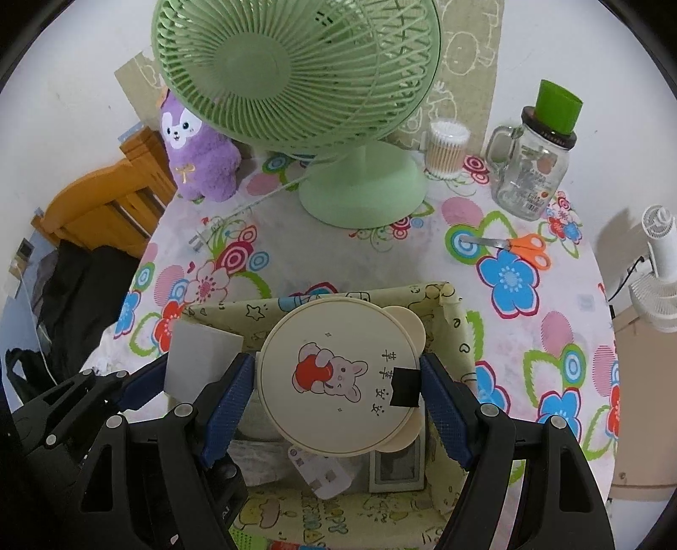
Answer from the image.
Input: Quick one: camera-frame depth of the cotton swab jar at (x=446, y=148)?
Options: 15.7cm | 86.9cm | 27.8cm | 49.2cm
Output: 27.8cm
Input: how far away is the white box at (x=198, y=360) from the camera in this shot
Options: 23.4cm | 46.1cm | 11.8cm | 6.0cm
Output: 11.8cm
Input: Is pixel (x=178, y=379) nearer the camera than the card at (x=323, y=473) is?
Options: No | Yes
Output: Yes
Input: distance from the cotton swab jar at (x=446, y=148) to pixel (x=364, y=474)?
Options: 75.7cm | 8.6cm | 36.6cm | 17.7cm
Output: 36.6cm
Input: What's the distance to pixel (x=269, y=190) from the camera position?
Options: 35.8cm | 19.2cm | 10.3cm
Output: 35.8cm
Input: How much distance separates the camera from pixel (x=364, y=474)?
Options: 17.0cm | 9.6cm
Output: 17.0cm
